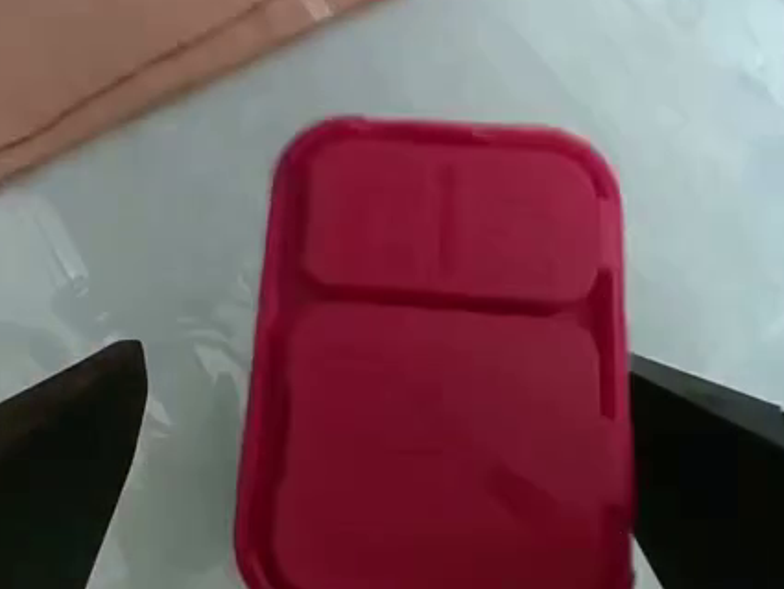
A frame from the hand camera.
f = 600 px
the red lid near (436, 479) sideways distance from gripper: 6 millimetres right
